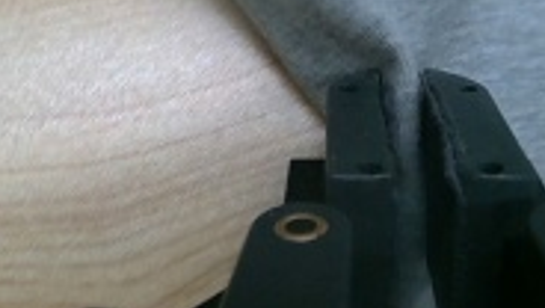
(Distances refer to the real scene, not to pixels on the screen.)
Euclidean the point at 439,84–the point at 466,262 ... 1.1 in
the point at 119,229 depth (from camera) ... 4.3 in
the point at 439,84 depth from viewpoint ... 3.7 in
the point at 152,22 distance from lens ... 4.6 in
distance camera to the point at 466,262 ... 3.1 in
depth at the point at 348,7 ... 3.7 in
